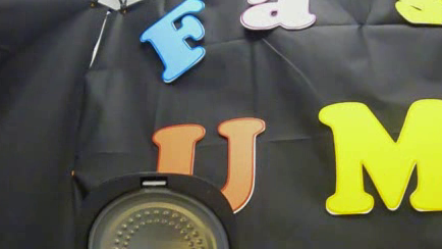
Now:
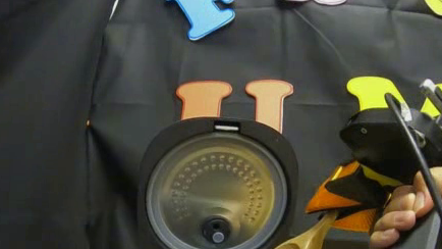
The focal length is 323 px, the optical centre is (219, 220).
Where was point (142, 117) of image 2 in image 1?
[121, 166]
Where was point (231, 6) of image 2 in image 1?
[202, 43]
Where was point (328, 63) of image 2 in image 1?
[299, 93]
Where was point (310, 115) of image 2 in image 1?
[284, 152]
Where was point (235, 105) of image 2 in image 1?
[209, 148]
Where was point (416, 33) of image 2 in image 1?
[389, 47]
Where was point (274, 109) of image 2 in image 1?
[246, 149]
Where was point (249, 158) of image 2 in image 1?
[183, 212]
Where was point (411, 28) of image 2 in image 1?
[385, 42]
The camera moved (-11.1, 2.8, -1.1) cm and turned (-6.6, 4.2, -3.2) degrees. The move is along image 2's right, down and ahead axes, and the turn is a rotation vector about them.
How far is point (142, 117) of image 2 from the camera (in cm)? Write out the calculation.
Same point in image 1: (121, 166)
Lens distortion: too large to triangulate
Estimated depth ≈ 82.9 cm
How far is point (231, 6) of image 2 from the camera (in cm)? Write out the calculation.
Same point in image 1: (202, 43)
Lens distortion: too large to triangulate
Estimated depth ≈ 76.8 cm
